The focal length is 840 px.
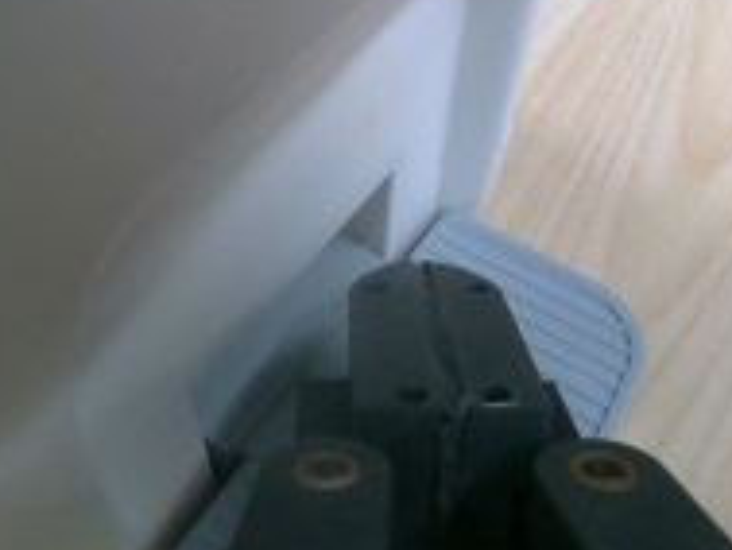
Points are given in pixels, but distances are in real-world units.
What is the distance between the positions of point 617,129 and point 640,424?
0.224 ft

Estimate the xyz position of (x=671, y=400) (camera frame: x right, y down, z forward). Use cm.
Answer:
(4.7, 1.9, 13.1)

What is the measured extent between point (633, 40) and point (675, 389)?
8.8 cm

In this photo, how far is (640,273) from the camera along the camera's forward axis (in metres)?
0.147

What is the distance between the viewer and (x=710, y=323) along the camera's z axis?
14.0 cm

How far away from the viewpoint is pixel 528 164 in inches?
6.41

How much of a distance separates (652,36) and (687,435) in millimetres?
98

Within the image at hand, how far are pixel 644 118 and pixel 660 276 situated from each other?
4.0 centimetres

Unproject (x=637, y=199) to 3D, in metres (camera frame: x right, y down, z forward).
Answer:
(0.050, -0.014, 0.157)

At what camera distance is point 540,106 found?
17.3 centimetres

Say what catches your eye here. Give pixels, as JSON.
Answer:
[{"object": "grey pedal", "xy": [563, 331]}]

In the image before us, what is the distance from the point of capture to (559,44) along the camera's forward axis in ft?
0.607

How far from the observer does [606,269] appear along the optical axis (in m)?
0.147

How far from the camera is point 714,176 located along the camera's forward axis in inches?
6.33

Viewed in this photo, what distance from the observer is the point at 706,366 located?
13.5cm
